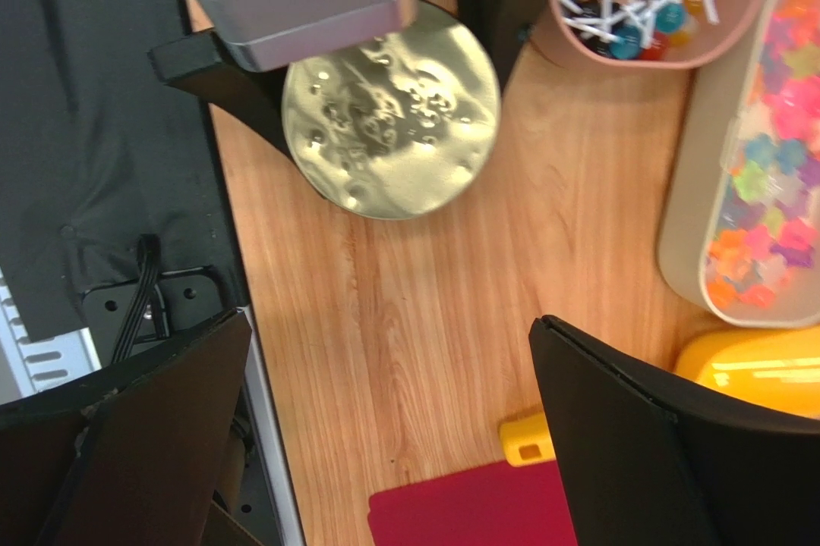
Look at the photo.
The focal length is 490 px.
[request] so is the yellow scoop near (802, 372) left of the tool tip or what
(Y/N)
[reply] N
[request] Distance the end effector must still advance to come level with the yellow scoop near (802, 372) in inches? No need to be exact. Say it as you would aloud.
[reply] two inches
